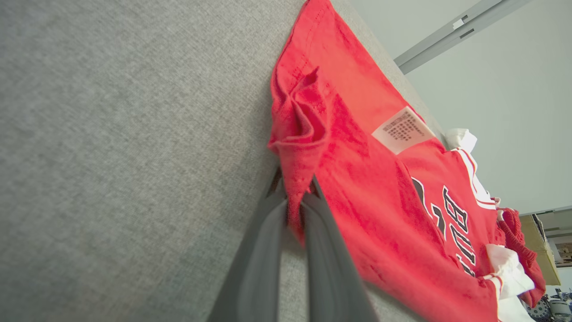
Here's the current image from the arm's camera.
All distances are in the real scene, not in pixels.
Work out how far the point at column 442, row 48 is from the point at column 60, row 82.
Answer: 30.6 inches
Determine whether the point at column 398, row 225 or the point at column 111, row 255 is closer to the camera.
Answer: the point at column 111, row 255
Work out how far the point at column 70, row 276 is from the point at column 495, row 161.
Answer: 44.7 inches
If I'm looking through this camera, how far away is the point at column 60, row 82?
Answer: 2.8 inches
